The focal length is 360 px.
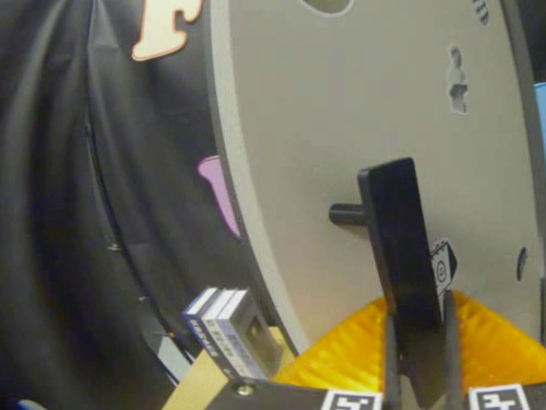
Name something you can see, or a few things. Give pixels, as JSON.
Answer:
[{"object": "grey cabinet door", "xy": [372, 108]}, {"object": "black bar handle", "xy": [400, 239]}]

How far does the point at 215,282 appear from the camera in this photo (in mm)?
1029

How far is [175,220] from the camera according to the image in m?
1.01

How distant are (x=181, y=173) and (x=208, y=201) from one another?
11.3cm

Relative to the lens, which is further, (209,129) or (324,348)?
(209,129)

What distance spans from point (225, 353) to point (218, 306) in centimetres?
12.5

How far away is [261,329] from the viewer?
2.681ft

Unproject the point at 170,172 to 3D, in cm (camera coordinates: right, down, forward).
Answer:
(-29.2, -9.0, 97.5)

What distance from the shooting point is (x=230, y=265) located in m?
1.00

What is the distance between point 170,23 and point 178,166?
0.44 meters

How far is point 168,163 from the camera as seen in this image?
38.18 inches

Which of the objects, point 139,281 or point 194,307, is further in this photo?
point 139,281

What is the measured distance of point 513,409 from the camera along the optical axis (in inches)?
2.21

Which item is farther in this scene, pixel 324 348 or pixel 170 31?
pixel 170 31

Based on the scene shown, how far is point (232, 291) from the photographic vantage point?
2.761 feet

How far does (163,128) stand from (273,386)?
95.6 centimetres

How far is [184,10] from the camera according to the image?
83.7 cm

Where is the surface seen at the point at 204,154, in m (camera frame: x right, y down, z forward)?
(-0.186, -0.141, 0.934)
